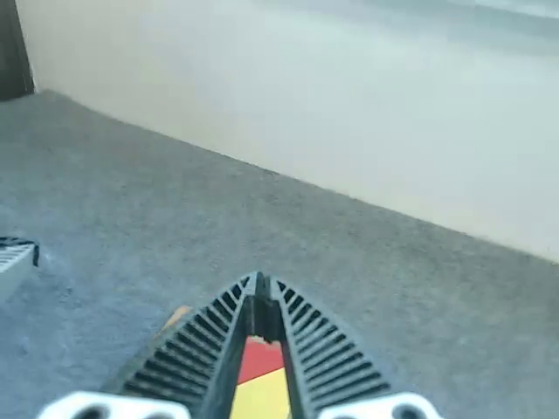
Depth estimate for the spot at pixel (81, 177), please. Looks like 47.4 cm.
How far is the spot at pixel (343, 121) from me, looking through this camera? Estimated at 47.2 cm.
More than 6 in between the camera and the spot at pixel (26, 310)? yes
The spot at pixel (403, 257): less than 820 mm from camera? yes
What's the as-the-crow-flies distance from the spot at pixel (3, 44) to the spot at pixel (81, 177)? It's about 35.0 cm.
